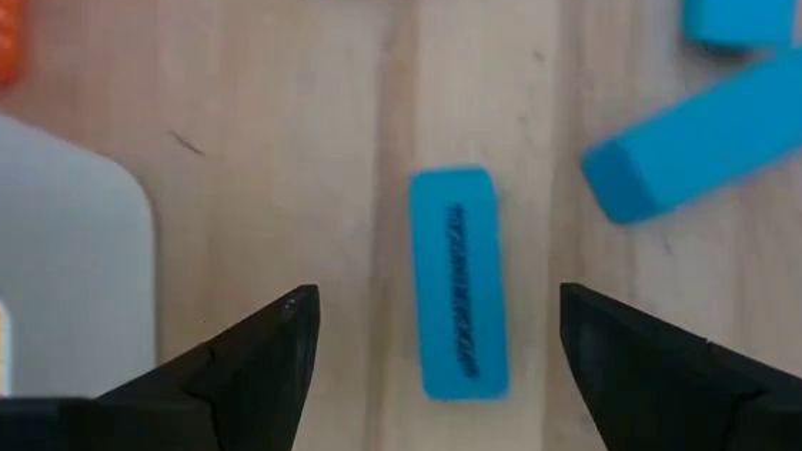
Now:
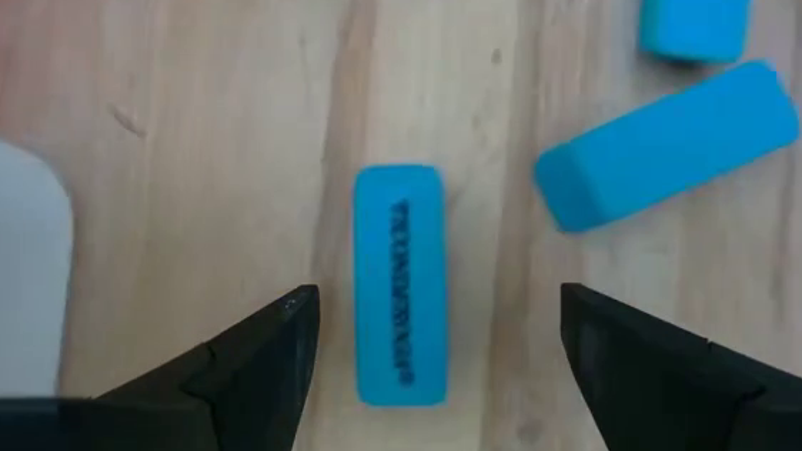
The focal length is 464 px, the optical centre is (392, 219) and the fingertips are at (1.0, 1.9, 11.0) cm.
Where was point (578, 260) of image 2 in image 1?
[630, 254]
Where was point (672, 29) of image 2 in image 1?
[717, 17]
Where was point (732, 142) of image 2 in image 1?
[784, 128]
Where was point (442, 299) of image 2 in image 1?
[500, 298]
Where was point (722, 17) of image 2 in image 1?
[769, 1]
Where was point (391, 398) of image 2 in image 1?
[454, 392]
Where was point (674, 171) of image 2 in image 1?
[725, 161]
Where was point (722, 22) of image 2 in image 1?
[769, 6]
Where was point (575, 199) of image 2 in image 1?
[624, 192]
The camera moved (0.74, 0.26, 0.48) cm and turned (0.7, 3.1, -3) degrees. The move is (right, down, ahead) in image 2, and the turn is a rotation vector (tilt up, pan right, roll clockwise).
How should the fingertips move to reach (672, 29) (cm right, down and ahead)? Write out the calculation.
Same point in image 1: (717, 17)
Lens distortion: small
Corrected for the turn = (717, 17) rotated by (-0.7, -3.1, 3) degrees = (689, 47)
Parallax in y = 47 - 29 = 18 px
Pixels from centre = 47 - 219 = -172 px
Depth = (focal length * move down - pixels from centre * move ahead) / parallax = (464 * 0.26 - (-172) * 0.48) / 18 = (120.64 - (-82.56)) / 18 = 203.2 / 18 = 11.3 cm
Right of the camera = (x - centre x) * depth / focal length = (672 - 392) * 11.3 / 464 = 6.8 cm
Down from the camera = (y - centre y) * depth / focal length = (29 - 219) * 11.3 / 464 = -4.6 cm
Offset = (right, down, depth) - fingertips = (6.8, -4.6, 11.3) - (1.0, 1.9, 11.0) = (5.8, -6.5, 0.3) cm
Between the fingers? no
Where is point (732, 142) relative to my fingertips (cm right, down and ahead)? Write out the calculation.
Same point in image 1: (784, 128)
Lens distortion: small, but the parallax is too slight for a reliable depth
Depth: about 10.5 cm
Right of the camera = (x - centre x) * depth / focal length = (732 - 392) * 10.5 / 464 = 7.7 cm
Down from the camera = (y - centre y) * depth / focal length = (142 - 219) * 10.5 / 464 = -1.7 cm
Offset = (right, down, depth) - fingertips = (7.7, -1.7, 10.5) - (1.0, 1.9, 11.0) = (6.7, -3.6, -0.5) cm
Between the fingers? no
